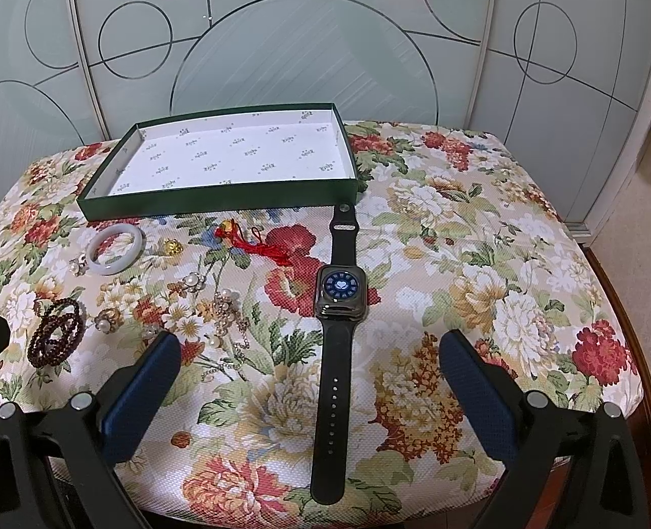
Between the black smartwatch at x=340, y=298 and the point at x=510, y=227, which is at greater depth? point at x=510, y=227
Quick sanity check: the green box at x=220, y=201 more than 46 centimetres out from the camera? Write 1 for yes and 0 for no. 0
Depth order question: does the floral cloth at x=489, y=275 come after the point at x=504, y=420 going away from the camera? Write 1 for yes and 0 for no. 1
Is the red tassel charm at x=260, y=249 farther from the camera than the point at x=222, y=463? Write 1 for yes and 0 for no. 1
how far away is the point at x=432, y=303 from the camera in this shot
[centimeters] 25.3
